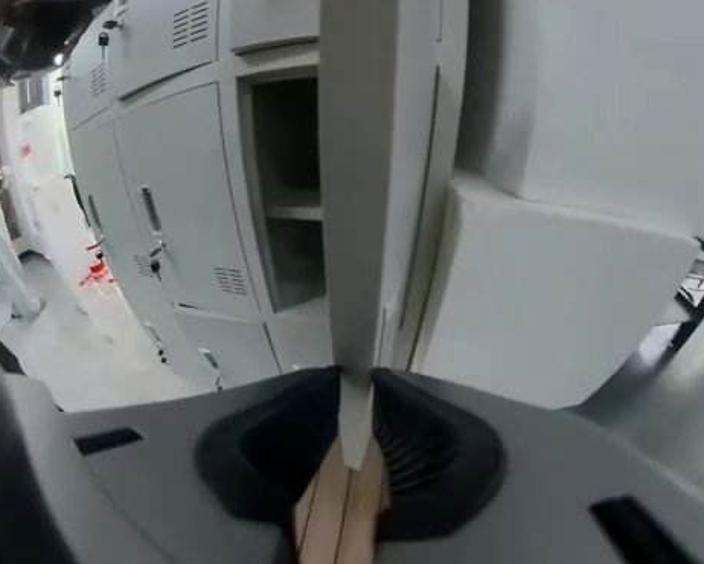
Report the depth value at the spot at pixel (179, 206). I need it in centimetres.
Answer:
35.7 cm.
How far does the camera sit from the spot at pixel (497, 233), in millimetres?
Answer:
Depth: 207 mm.
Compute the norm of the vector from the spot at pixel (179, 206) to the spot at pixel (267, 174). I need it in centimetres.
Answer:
roughly 18.1 cm
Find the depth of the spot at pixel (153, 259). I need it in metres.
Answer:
The spot at pixel (153, 259) sits about 0.457 m away.
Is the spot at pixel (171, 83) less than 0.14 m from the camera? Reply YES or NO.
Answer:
NO
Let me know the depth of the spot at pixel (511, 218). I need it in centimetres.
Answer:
19.8 cm.
